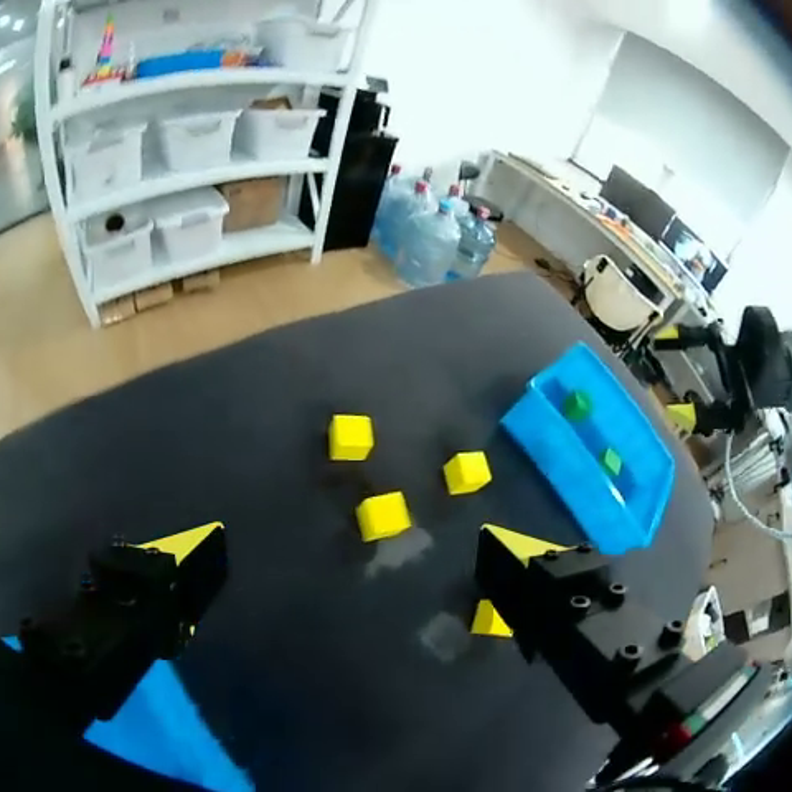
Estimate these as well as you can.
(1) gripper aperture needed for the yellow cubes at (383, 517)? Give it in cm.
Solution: 4.0 cm
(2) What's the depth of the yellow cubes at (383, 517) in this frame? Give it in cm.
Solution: 25.7 cm
